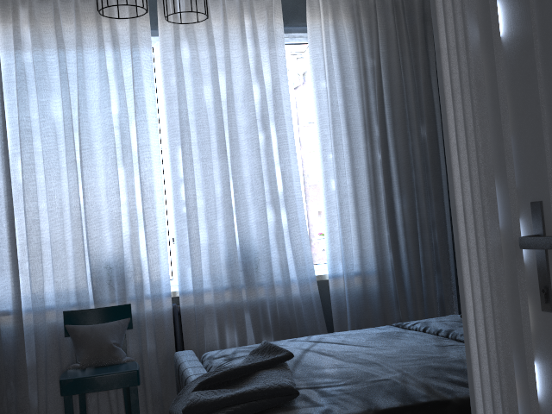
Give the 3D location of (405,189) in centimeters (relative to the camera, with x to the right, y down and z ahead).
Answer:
(91, -12, 533)

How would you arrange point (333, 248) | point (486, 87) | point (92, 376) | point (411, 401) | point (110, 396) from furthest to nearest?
1. point (333, 248)
2. point (110, 396)
3. point (92, 376)
4. point (411, 401)
5. point (486, 87)

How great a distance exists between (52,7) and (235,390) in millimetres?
3203

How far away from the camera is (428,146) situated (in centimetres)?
537

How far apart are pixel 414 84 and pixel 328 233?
123 centimetres

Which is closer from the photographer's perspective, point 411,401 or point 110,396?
point 411,401

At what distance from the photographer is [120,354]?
4610mm

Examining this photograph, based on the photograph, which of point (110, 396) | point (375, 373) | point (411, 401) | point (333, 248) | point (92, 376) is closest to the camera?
point (411, 401)

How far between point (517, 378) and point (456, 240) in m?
0.30

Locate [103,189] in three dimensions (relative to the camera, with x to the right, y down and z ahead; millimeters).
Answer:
(-1100, -114, 4973)

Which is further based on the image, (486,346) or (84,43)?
(84,43)

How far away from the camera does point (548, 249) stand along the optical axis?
4.56 feet

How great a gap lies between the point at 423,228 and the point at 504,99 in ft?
12.9

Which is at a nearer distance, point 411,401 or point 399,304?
point 411,401

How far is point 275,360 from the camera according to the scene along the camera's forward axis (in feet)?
9.57

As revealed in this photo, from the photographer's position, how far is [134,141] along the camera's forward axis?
504 cm

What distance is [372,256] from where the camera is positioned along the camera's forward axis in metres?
5.29

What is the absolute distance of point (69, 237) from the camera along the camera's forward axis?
4919mm

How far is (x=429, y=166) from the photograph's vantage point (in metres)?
5.41

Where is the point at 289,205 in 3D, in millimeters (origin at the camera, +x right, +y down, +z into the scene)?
(91, -9, 5132)

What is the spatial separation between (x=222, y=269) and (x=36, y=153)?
1375 millimetres

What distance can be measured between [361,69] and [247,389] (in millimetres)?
3218

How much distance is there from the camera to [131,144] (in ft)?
16.5
